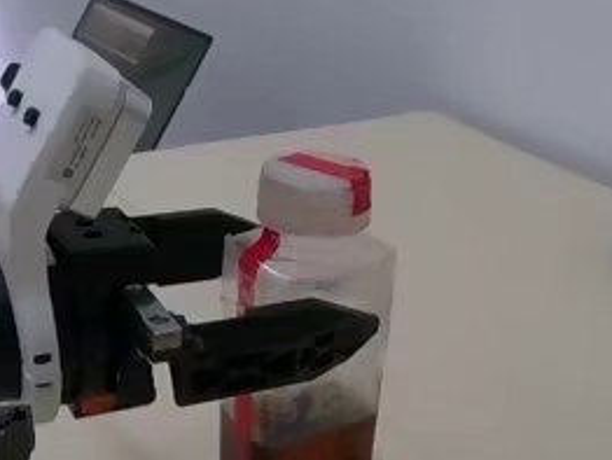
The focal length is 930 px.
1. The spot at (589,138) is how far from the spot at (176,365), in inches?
22.3in
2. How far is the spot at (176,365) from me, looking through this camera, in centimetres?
26.8cm
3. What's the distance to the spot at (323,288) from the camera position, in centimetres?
30.0cm
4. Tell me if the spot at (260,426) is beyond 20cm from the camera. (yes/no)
yes
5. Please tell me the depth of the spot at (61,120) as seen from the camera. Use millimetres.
228mm
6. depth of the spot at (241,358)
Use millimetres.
279mm
